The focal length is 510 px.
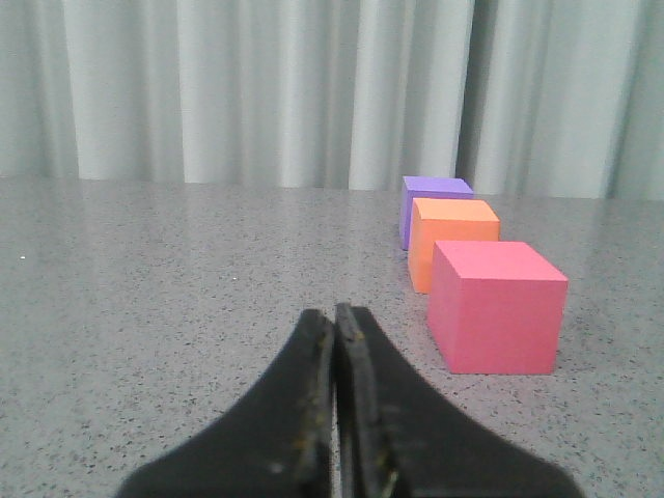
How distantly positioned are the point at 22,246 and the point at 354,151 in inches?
16.17

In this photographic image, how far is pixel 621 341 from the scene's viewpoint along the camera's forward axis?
1.110 feet

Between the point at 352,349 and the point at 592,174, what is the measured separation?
2.333 feet

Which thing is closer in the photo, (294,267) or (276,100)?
(294,267)

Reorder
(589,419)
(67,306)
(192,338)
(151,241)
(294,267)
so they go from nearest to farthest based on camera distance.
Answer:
(589,419), (192,338), (67,306), (294,267), (151,241)

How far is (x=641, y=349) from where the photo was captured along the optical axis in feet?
1.085

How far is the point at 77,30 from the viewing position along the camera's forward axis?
64.9cm

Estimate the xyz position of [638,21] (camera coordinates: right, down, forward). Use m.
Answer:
(0.382, -0.256, 0.641)

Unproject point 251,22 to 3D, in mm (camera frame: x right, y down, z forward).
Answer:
(-107, -267, 671)

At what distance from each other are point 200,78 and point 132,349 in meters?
0.456

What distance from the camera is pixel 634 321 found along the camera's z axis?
0.366 meters

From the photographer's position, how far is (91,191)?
25.66 inches

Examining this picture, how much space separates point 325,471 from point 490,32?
693 mm

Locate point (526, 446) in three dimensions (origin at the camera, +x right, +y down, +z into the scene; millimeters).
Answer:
(91, 104, 242)

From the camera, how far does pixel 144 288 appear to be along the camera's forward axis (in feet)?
1.270

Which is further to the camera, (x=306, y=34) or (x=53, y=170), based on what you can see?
(x=53, y=170)

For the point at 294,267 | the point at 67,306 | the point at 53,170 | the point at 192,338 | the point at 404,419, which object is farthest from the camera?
the point at 53,170

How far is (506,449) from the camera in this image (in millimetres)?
65

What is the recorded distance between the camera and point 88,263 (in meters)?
0.430

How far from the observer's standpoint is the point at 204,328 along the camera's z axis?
0.335 meters

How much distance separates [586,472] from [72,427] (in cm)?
23.7

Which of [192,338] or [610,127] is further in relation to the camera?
[610,127]

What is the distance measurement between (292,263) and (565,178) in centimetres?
46.9
